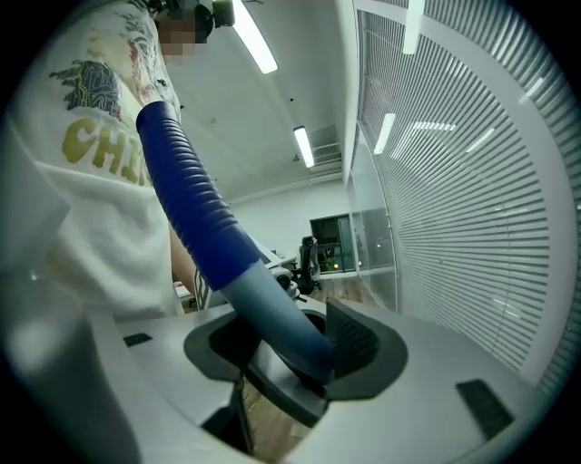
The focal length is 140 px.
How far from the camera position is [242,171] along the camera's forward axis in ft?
11.951

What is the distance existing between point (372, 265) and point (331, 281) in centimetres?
158.2

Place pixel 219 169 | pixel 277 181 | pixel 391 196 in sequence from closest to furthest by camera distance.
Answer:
pixel 391 196 → pixel 219 169 → pixel 277 181

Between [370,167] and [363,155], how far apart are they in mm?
276

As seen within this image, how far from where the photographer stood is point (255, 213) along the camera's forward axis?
4.376 meters

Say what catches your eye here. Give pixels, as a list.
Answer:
- blue grip [191,199]

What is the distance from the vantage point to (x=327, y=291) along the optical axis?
2707mm

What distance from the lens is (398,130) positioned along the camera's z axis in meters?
0.635

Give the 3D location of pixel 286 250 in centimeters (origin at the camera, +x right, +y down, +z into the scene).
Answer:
(-19.4, 54.5, 408.8)

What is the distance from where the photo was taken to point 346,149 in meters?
2.230

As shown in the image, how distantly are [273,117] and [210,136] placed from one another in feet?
4.418

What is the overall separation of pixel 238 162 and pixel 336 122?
8.368ft

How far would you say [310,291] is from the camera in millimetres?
1911

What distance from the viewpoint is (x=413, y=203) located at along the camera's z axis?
0.708 m

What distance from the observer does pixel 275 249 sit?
4.167 meters

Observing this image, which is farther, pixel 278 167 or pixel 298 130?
pixel 278 167

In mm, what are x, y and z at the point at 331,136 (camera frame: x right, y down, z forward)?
(946, -2347, 2876)

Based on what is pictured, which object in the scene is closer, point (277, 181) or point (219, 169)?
point (219, 169)
